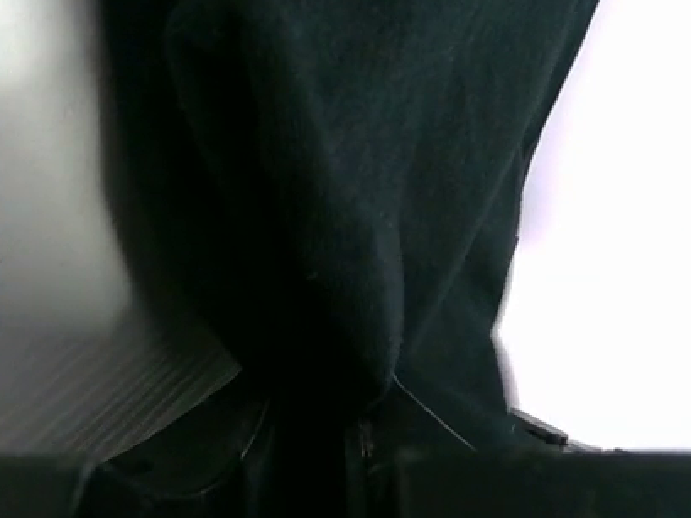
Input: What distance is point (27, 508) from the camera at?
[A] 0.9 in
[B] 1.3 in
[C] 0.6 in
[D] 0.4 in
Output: B
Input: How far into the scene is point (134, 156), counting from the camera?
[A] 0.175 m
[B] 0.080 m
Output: B
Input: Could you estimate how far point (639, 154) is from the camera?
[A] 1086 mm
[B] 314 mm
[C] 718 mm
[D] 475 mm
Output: C
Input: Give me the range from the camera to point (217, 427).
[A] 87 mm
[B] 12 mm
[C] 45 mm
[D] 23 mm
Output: A
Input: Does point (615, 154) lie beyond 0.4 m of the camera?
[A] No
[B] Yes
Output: B
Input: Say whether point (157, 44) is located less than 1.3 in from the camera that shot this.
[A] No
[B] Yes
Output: A
